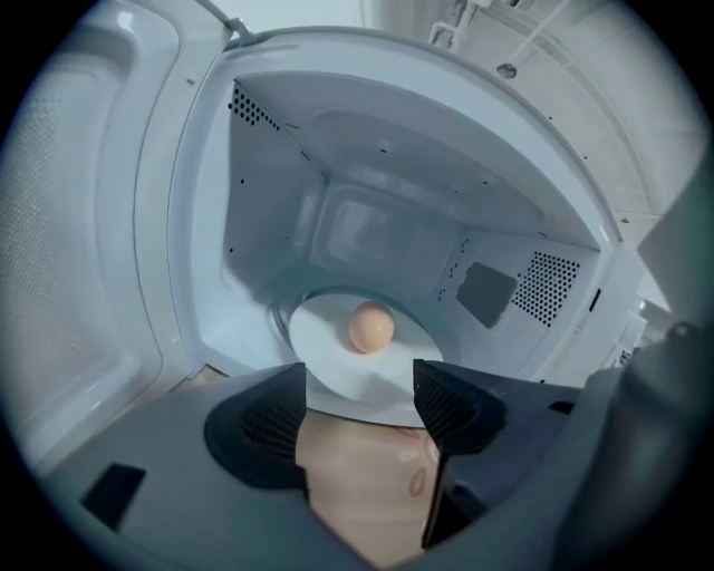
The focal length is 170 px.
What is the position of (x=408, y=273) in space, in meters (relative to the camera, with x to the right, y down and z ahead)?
(0.104, -0.020, 0.340)

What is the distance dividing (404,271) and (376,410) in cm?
26.8

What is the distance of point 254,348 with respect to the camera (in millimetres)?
133

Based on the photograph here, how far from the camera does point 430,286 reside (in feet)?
1.12

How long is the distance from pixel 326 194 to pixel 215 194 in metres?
0.25

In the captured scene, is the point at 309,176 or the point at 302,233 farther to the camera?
the point at 302,233

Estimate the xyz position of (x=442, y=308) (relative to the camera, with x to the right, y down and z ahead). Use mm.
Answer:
(154, 46, 290)

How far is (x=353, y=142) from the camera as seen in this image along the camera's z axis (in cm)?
14.9

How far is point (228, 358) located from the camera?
0.12 m

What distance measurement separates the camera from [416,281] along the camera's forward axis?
0.34 meters

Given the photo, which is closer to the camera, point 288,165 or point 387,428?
point 387,428

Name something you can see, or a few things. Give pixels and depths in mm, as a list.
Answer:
- white plate (334, 374): 130 mm

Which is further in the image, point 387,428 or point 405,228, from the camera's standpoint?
point 405,228

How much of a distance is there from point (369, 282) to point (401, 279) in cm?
6.6

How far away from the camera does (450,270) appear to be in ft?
1.00

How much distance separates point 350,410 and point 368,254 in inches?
10.84

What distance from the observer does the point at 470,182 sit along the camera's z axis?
0.14m

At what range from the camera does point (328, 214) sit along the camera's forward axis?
31.8 centimetres
